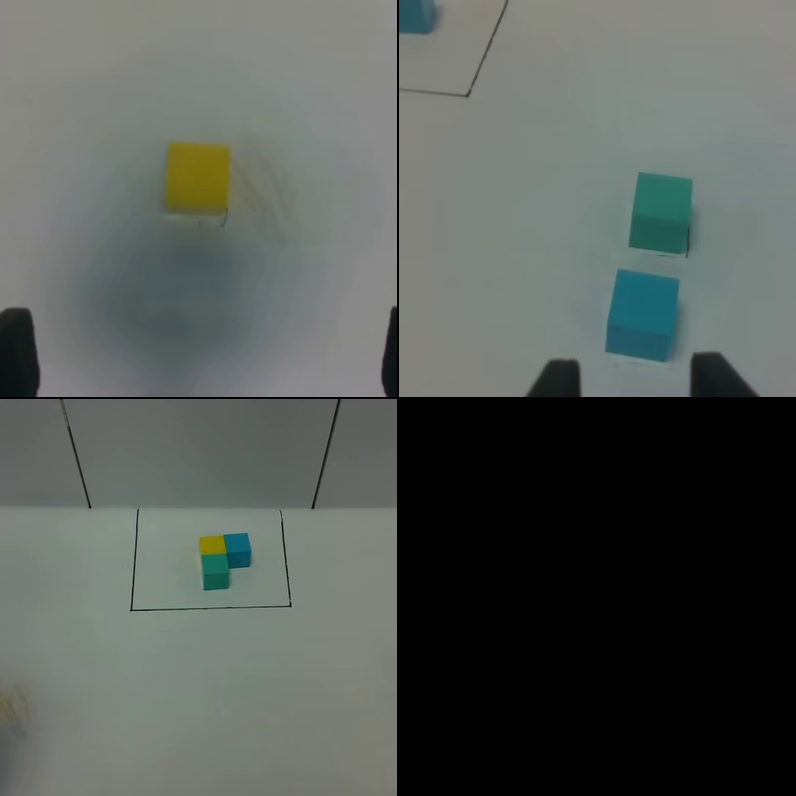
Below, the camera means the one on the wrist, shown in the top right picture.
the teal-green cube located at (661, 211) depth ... 0.41 meters
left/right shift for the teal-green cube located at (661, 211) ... right: 0.04 meters
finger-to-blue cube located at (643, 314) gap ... 0.24 meters
